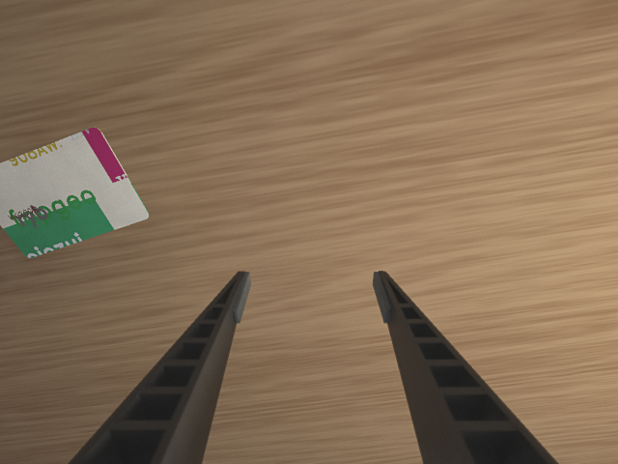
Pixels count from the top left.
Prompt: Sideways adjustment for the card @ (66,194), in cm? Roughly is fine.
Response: Left 14 centimetres.

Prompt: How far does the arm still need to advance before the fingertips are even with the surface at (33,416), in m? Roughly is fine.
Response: ~0.06 metres.

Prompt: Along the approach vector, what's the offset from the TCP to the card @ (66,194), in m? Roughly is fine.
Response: ~0.06 metres.

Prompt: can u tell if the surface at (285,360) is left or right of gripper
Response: Left.

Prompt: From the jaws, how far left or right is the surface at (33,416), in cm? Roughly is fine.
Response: Left 22 centimetres.

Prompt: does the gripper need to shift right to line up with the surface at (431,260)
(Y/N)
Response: Y.

